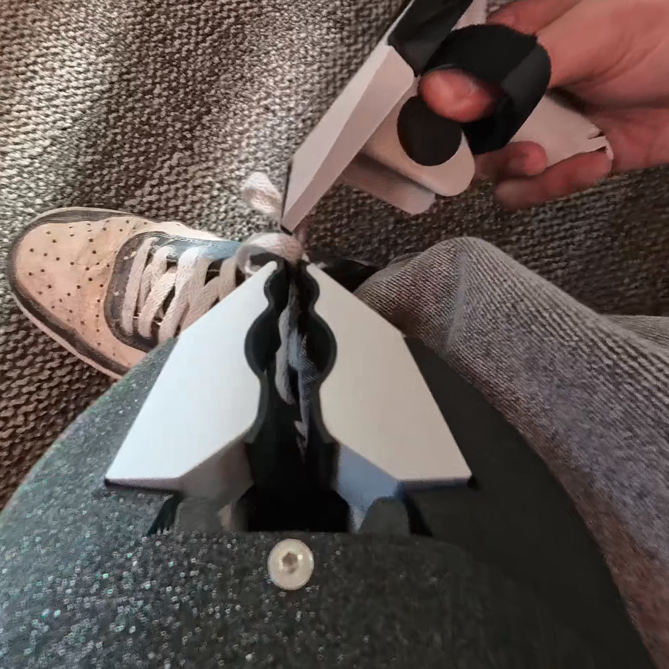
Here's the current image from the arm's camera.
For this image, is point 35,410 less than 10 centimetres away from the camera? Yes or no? No
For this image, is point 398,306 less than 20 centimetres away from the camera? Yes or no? Yes
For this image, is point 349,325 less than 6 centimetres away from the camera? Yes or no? No
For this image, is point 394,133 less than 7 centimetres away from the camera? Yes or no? No
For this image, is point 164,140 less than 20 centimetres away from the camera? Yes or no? No
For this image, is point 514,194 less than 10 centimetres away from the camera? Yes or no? No
